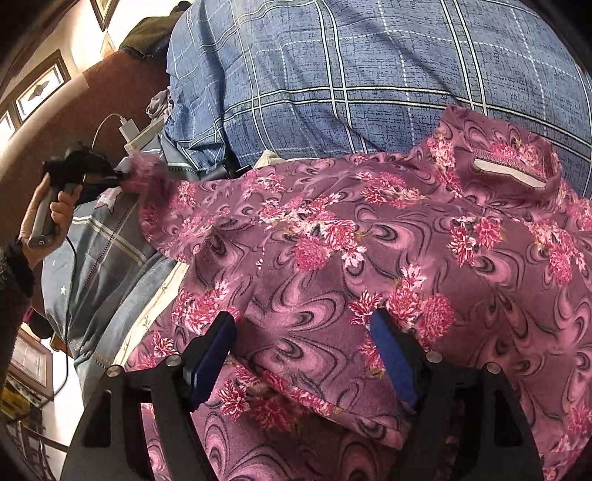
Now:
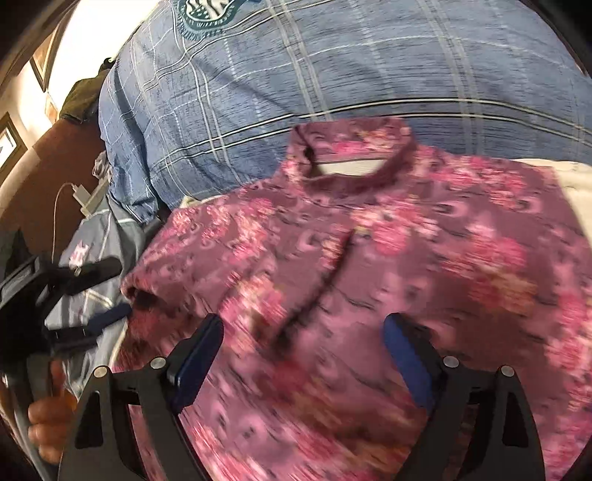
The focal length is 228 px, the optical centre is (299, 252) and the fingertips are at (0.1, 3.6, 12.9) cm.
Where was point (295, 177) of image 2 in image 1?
[444, 162]
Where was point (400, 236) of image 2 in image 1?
[566, 263]
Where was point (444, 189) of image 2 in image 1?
[575, 226]
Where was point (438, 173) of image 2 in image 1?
[572, 208]
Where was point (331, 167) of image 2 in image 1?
[487, 165]
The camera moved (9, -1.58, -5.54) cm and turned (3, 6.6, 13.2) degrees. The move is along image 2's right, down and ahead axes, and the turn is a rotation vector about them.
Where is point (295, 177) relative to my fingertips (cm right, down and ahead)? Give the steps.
In image 1: (444, 162)
Lens distortion: too large to triangulate
Estimated depth ≈ 21.7 cm
Right of the camera ≈ -0.4 cm
Down from the camera ≈ -7.4 cm
Offset = (right, down, depth) − fingertips = (-0.4, -7.4, 21.7) − (0.1, 3.6, 12.9) = (-0.5, -11.0, 8.8) cm
Would closing now pinch that exact spot? no
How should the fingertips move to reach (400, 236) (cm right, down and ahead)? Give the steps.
In image 1: (566, 263)
Lens distortion: too large to triangulate
Estimated depth ≈ 13.7 cm
Right of the camera ≈ 6.5 cm
Down from the camera ≈ -1.1 cm
Offset = (right, down, depth) − fingertips = (6.5, -1.1, 13.7) − (0.1, 3.6, 12.9) = (6.4, -4.7, 0.8) cm
Would closing now pinch that exact spot? no
